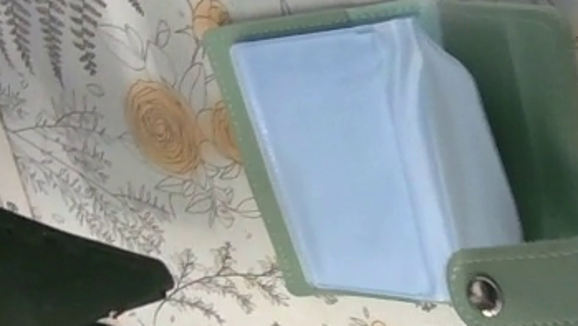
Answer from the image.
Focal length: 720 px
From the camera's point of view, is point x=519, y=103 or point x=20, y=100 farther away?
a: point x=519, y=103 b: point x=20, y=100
b
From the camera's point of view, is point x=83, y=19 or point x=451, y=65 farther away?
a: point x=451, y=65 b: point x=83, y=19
b
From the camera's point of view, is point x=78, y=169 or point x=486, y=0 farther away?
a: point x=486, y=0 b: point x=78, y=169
b
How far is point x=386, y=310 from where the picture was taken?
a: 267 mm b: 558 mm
a
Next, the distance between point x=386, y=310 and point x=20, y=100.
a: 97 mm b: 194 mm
b
